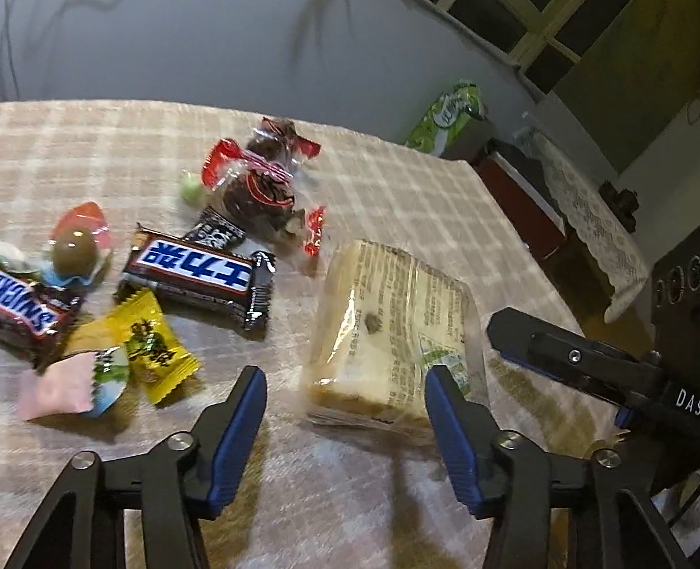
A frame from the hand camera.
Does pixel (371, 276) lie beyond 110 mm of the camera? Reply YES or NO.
YES
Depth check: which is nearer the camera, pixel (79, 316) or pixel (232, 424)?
pixel (232, 424)
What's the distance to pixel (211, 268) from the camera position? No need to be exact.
153 mm
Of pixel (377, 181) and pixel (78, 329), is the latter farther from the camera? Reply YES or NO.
NO
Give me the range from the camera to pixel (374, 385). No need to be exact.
141 mm
